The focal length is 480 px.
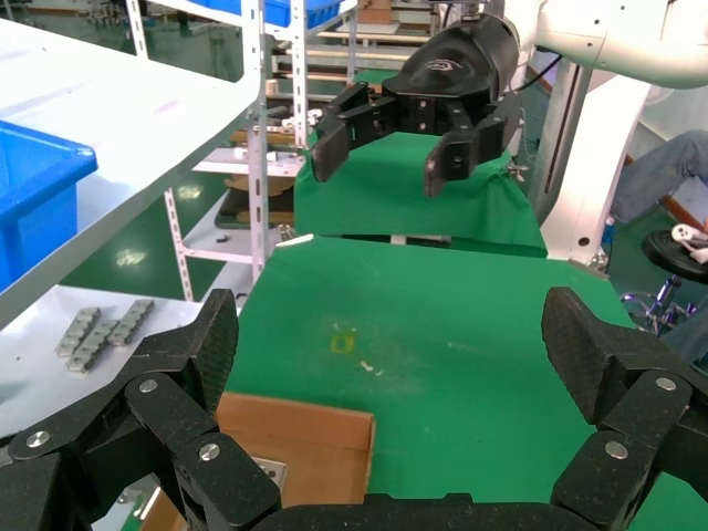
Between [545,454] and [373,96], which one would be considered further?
[545,454]

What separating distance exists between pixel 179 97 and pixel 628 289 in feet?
7.75

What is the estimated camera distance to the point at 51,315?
0.85 m

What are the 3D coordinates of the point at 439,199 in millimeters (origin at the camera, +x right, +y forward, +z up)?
(249, 1400, 191)

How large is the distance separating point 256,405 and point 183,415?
1.478 feet

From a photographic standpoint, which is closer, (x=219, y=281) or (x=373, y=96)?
(x=373, y=96)

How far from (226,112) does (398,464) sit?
1.588ft

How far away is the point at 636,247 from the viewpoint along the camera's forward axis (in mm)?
2724

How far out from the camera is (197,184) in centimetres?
302.5

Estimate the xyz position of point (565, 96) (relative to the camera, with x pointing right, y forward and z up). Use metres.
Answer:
(0.756, 1.714, 0.602)

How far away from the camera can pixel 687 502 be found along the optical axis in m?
0.50

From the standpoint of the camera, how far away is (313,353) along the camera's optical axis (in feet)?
2.19

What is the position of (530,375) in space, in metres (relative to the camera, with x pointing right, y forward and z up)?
(0.238, 0.646, -0.149)

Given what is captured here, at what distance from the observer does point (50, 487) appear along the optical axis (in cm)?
8.0

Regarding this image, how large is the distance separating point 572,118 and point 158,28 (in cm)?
446.4

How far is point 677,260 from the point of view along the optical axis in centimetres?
174.4

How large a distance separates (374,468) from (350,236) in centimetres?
104.6

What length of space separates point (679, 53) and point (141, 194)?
57.5 cm

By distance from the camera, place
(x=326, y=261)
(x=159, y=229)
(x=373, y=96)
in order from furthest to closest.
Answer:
(x=159, y=229), (x=326, y=261), (x=373, y=96)

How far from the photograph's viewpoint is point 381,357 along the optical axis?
0.66m

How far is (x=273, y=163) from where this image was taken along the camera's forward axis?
1.49m

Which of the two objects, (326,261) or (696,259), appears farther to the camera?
(696,259)

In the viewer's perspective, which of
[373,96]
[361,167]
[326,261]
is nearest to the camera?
[373,96]
